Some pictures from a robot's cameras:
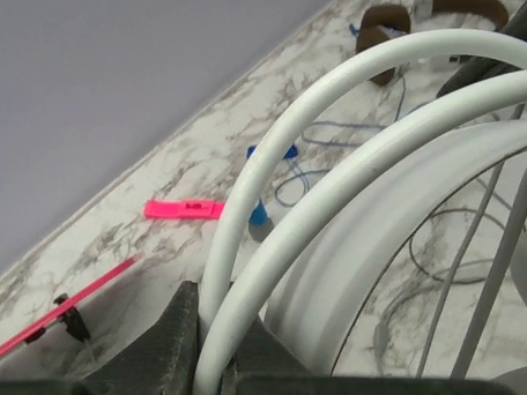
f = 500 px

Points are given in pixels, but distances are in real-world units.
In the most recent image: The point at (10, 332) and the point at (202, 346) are sixty-seven centimetres apart.
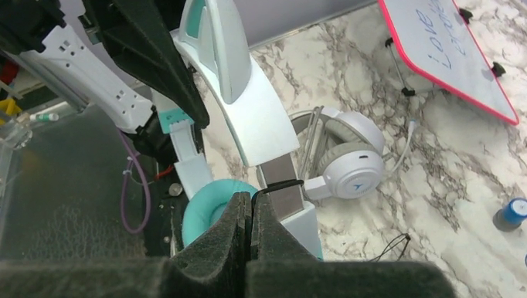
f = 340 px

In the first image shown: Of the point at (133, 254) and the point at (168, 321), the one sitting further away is the point at (133, 254).
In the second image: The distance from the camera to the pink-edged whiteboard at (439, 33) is fifty-three centimetres.
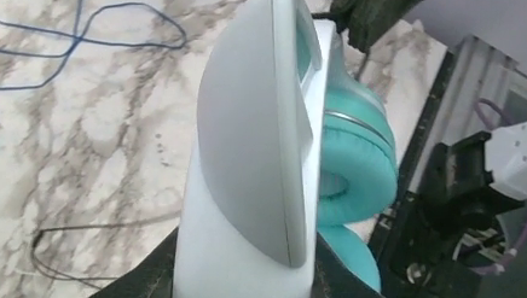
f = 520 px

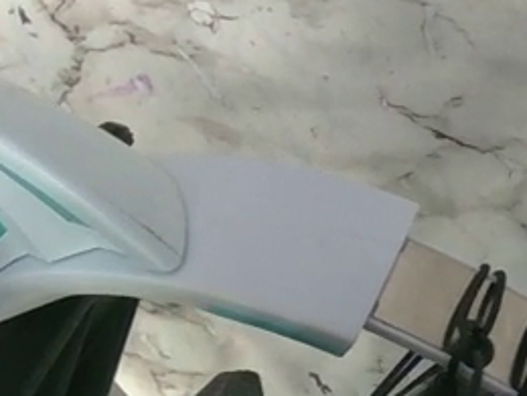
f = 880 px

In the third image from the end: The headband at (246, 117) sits fifteen centimetres from the camera.
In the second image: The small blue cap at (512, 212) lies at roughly forty-four centimetres from the camera.
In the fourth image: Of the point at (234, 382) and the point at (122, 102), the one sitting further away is the point at (122, 102).
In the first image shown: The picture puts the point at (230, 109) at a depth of eighty-three centimetres.
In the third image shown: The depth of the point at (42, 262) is fifty-one centimetres.
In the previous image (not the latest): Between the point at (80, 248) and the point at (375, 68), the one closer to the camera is the point at (80, 248).
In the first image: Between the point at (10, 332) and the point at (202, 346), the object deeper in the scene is the point at (10, 332).
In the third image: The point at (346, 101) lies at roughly twenty-two centimetres from the camera.
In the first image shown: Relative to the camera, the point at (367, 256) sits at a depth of twelve centimetres.
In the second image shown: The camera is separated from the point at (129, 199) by seventy centimetres.
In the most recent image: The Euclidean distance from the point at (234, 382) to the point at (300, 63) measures ten centimetres.
